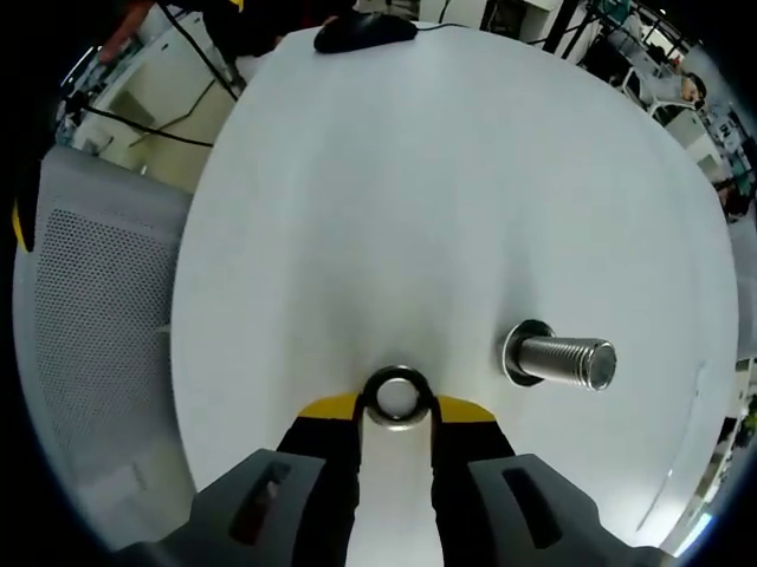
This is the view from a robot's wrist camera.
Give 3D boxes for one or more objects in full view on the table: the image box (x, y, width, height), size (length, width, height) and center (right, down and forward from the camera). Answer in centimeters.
silver metal bolt: [502, 320, 114, 71], [3.3, 2.4, 6.5], [7.3, 3.1, 8.8] cm

